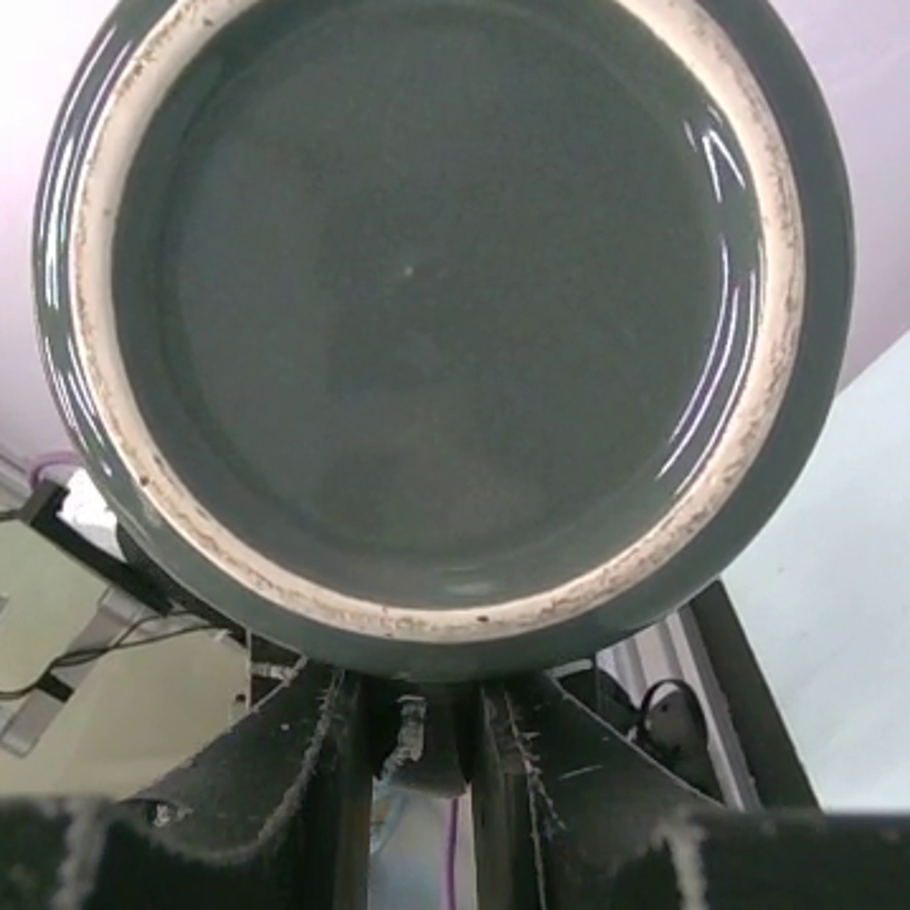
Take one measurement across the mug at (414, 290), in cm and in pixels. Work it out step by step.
True size ≈ 8.5 cm
Opposite edges: (36, 290), (847, 290)
Apparent size = 847 - 36 = 811 px
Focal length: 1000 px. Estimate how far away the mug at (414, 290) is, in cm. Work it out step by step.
Distance = focal length × true size / apparent size = 1000 × 8.5 / 811 = 10.5 cm
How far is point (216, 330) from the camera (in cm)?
10.7
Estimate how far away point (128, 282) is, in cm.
10.4
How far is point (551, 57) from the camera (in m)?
0.101
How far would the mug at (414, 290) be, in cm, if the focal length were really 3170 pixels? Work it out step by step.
Distance = focal length × true size / apparent size = 3170 × 8.5 / 811 = 33.2 cm
